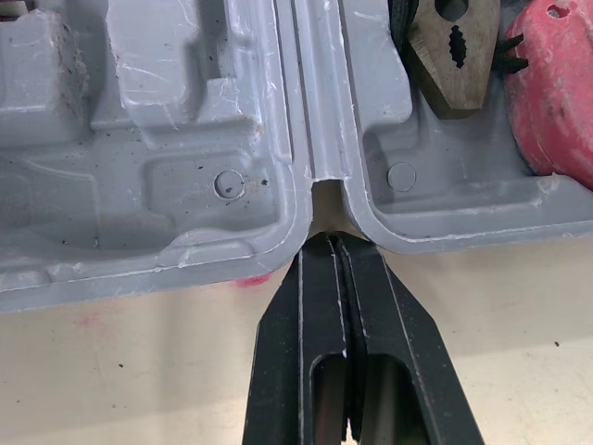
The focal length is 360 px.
Measured from the camera, the spot at x=510, y=236 is 8.7 cm away.
The distance between the camera and the spot at x=394, y=130 comes out to 9.5 cm.
The depth at the spot at x=164, y=242 is 9.4 cm.
From the viewpoint of this photo, the spot at x=143, y=396 is 9.8 cm away.
